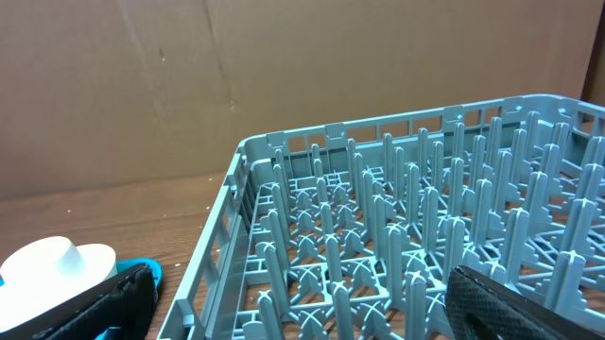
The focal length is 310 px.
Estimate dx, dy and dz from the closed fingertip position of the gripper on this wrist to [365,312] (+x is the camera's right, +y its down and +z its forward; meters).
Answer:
(0.056, 0.087, 0.164)

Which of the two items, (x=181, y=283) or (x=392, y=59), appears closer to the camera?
(x=181, y=283)

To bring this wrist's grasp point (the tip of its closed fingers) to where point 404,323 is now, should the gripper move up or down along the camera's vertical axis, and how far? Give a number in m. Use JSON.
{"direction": "down", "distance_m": 0.104}

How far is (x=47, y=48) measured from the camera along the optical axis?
1.807ft

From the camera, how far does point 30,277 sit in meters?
0.292

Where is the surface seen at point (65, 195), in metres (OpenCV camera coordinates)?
(-0.516, 0.058, 0.669)

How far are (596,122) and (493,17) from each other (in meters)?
0.249

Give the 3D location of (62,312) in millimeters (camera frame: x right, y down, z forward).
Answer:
(-50, 30, 63)

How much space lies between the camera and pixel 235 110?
60.2 cm

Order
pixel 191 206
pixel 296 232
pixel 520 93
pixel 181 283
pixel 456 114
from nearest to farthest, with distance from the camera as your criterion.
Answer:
pixel 181 283
pixel 296 232
pixel 456 114
pixel 191 206
pixel 520 93

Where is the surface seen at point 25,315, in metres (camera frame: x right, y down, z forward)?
(-0.256, 0.137, 0.284)

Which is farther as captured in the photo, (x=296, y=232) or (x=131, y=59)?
(x=131, y=59)

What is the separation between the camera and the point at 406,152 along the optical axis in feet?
1.595

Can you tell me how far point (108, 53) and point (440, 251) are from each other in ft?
2.052

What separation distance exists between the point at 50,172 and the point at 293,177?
0.561 meters

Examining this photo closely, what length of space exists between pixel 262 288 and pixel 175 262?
0.139m

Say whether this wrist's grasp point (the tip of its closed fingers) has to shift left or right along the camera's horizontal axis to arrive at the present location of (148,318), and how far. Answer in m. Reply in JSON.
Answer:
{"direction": "left", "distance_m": 0.046}

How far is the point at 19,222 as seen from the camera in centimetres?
58.4

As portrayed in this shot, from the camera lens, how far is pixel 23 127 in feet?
2.046

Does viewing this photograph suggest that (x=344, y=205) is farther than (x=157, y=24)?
No

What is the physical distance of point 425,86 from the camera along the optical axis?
583mm

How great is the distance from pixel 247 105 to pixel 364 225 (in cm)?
33.8

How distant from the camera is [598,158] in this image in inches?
14.03

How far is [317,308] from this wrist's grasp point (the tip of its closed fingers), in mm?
202

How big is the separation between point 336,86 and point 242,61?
179 millimetres

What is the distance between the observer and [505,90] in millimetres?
585

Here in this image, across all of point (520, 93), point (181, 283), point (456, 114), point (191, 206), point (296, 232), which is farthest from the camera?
point (520, 93)
